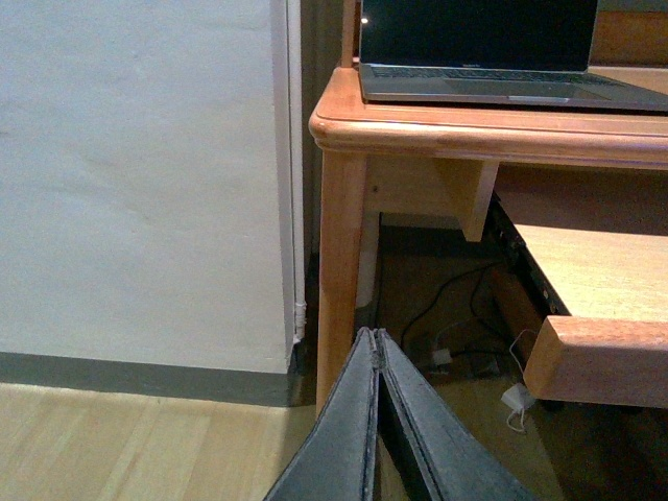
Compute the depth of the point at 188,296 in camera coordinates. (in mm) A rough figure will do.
Around 834 millimeters.

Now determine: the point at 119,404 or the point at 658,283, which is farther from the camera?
The point at 119,404 is the farther one.

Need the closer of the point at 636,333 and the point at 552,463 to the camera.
The point at 636,333.

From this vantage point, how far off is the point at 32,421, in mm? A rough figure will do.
910 millimeters or so.

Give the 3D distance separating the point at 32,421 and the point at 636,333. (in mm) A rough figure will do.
About 1124 millimeters.

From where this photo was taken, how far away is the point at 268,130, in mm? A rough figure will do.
About 658 millimeters from the camera.

